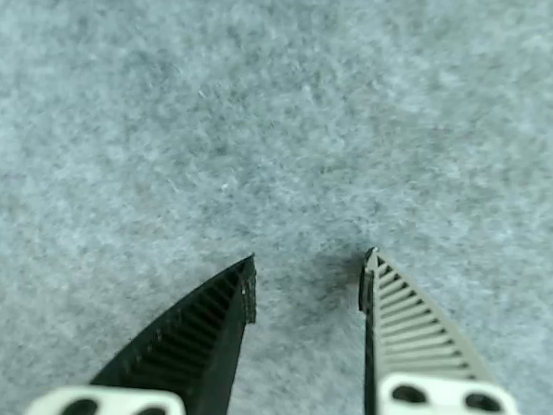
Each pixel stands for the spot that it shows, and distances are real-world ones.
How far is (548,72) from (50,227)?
0.147 m

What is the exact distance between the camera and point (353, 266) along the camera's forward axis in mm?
124

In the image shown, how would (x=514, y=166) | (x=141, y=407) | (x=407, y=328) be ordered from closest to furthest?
(x=141, y=407)
(x=407, y=328)
(x=514, y=166)

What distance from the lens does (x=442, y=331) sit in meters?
0.091

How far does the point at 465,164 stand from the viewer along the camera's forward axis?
114 mm

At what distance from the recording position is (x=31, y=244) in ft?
0.433

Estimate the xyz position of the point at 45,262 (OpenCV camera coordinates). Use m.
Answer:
(-0.073, 0.017, 0.133)

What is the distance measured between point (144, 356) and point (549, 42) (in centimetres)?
12.1

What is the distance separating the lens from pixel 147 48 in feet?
0.375

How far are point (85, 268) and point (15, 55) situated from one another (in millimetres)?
65

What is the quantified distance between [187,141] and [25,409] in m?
0.113

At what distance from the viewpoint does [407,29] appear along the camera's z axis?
0.107m

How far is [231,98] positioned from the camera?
11.5 centimetres

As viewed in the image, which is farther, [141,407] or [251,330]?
[251,330]

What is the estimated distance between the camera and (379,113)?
0.113 meters

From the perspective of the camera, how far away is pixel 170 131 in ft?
0.391

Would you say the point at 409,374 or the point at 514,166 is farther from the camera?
the point at 514,166

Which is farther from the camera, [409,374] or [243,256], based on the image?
[243,256]

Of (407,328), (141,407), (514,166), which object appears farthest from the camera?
(514,166)

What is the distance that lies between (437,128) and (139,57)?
0.083m

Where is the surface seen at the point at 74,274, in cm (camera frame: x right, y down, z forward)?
(-6.4, 2.1, 13.3)

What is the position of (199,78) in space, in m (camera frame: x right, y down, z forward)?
(-0.021, -0.035, 0.115)

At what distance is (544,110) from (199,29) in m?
0.093
